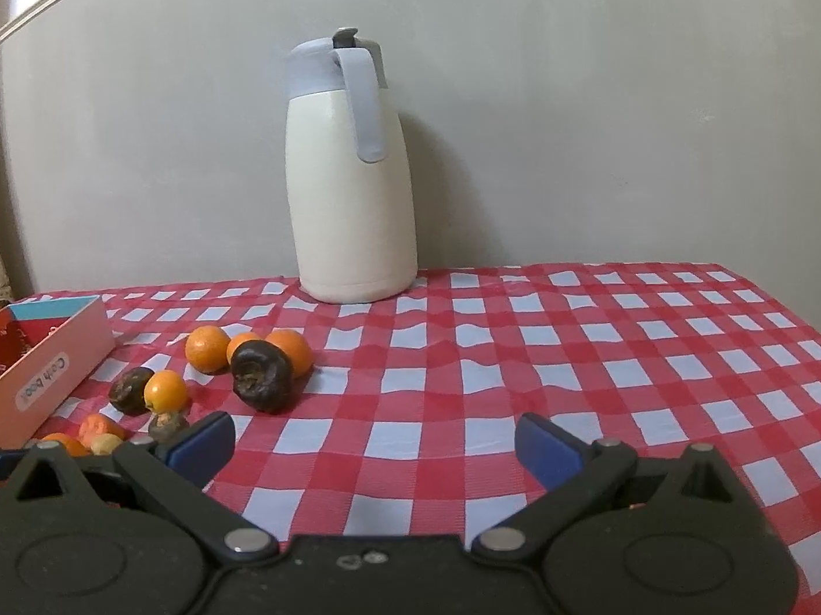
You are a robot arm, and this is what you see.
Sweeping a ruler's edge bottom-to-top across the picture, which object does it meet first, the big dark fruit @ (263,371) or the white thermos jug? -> The big dark fruit.
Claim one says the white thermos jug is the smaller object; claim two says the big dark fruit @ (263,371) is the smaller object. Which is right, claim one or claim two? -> Claim two.
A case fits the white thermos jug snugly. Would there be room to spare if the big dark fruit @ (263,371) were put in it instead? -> Yes.
